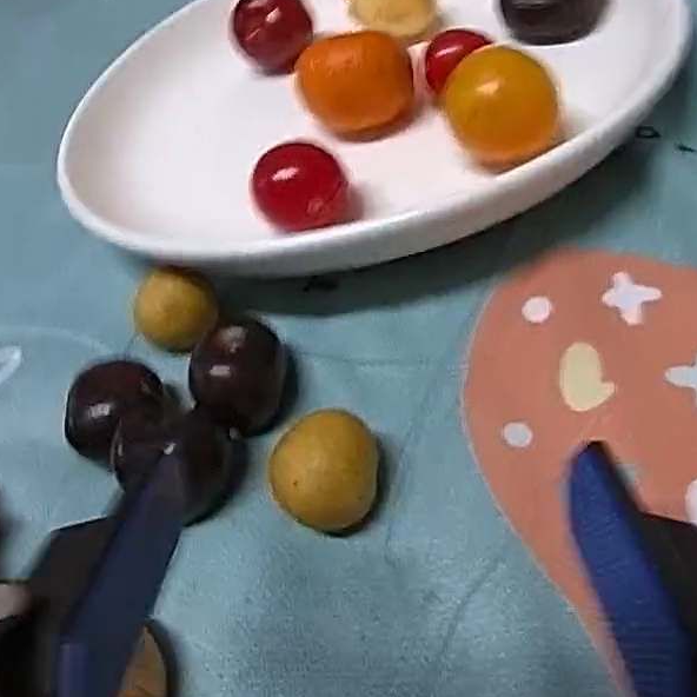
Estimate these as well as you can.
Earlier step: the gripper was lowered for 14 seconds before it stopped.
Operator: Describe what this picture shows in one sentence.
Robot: A gripper with blue-tipped fingers is held over a teal patterned surface with small round dark and yellowish fruits on it, next to a white dish holding red, orange, yellow and dark fruits.
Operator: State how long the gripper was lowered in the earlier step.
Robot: The gripper was lowered for 14 seconds.
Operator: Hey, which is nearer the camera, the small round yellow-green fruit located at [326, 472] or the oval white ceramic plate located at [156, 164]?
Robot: small round yellow-green fruit
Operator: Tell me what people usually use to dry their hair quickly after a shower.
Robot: People usually use a hair dryer to dry their hair quickly.
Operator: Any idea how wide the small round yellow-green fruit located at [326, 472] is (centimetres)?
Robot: 2.7
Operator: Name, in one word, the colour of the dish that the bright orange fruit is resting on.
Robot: White
